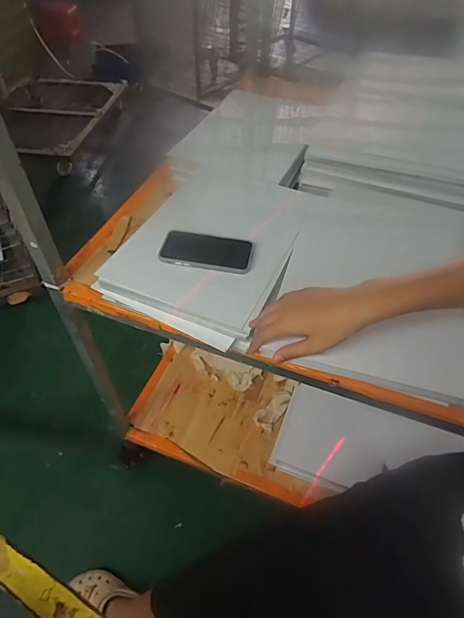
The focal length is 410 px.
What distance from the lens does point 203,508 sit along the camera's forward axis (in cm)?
113.5

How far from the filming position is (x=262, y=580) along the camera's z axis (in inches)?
37.28

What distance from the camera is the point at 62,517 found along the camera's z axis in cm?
116.0

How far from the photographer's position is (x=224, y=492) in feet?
3.807

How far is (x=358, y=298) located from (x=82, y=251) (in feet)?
1.741

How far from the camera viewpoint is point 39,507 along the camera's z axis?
1175 mm

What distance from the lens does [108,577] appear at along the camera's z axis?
1.056m

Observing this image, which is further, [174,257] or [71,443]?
[71,443]

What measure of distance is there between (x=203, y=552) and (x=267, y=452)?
29.9 cm

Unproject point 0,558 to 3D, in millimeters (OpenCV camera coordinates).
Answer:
(-276, 298, 492)

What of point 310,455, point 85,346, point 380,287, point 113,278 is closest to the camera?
point 380,287

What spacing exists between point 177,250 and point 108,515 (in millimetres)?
885

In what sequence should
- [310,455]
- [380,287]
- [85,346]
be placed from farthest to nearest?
[310,455] > [85,346] > [380,287]

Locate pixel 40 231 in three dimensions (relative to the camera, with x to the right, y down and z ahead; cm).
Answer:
(-28.7, -11.6, 61.5)

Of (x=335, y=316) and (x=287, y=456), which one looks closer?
(x=335, y=316)

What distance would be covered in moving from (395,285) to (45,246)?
50.7 centimetres

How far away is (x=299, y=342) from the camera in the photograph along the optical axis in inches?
19.15

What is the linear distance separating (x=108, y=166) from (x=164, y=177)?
1.658m

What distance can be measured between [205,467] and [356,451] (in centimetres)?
40.4

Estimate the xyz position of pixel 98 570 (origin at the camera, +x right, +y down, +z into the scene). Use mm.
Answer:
(-347, 679, 1068)

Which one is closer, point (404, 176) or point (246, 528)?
point (404, 176)

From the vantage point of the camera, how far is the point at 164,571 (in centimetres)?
104.0

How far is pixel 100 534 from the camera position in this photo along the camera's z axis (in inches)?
44.48
